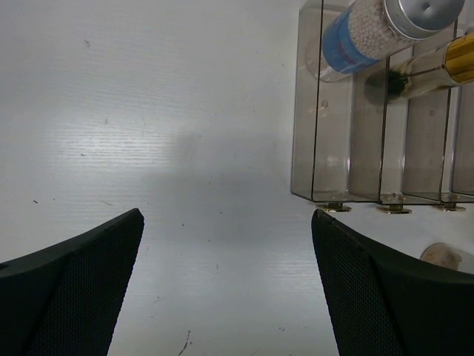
Compute the distance along the gripper's forward axis from the finger tips to the white-lidded bottle at <374, 29>. Use mm. -> around 158 millimetres
How far left or right of the fingertips is the white-lidded bottle at <374, 29> (mm)? -> right by 114 millimetres
